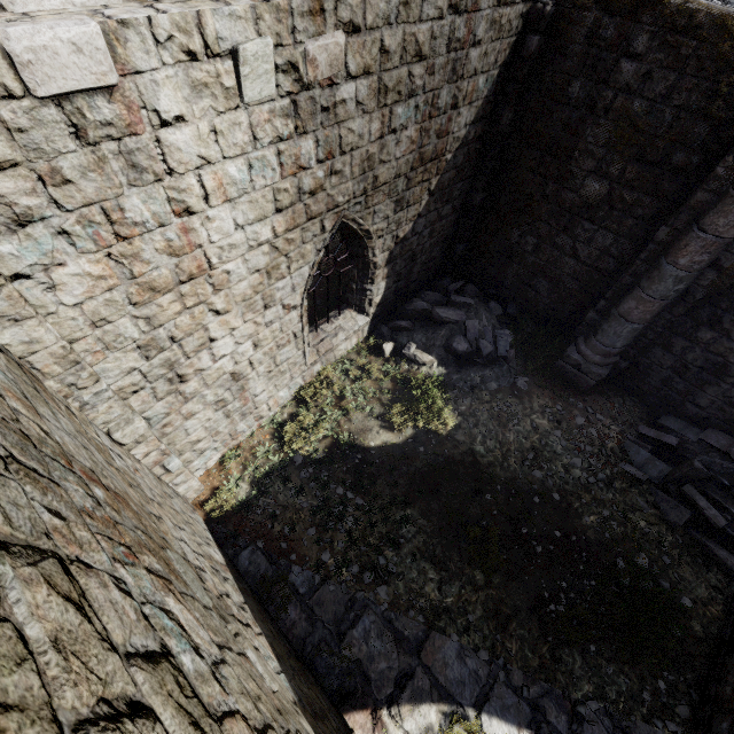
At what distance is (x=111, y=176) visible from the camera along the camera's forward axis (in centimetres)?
329

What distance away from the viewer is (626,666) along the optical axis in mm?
6230

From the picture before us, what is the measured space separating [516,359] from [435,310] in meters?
2.49

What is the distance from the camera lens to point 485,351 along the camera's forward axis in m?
9.02

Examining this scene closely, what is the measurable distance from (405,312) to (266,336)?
4.27 m

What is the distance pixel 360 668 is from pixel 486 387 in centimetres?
615

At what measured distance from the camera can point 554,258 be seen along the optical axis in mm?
8562

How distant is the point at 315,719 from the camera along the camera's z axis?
3879 millimetres

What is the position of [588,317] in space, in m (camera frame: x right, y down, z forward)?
(5.09, -1.14, 8.41)

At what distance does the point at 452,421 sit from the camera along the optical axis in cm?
827

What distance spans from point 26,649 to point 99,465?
266cm

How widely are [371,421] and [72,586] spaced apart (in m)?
7.25

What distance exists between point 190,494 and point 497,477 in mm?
6242

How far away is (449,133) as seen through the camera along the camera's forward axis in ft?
21.8

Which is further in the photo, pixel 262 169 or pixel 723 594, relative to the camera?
pixel 723 594

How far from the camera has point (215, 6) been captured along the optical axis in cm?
315

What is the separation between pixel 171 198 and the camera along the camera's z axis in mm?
3762

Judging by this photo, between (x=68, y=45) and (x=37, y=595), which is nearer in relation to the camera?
(x=37, y=595)

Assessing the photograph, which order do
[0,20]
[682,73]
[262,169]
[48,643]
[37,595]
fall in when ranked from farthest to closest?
[682,73], [262,169], [0,20], [37,595], [48,643]

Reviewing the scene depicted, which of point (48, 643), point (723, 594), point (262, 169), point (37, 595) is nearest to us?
point (48, 643)

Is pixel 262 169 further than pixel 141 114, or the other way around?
pixel 262 169

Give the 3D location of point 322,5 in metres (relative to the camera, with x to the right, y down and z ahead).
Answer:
(-0.45, -3.68, 3.73)

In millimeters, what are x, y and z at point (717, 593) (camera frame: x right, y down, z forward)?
(6590, 4260, 6902)
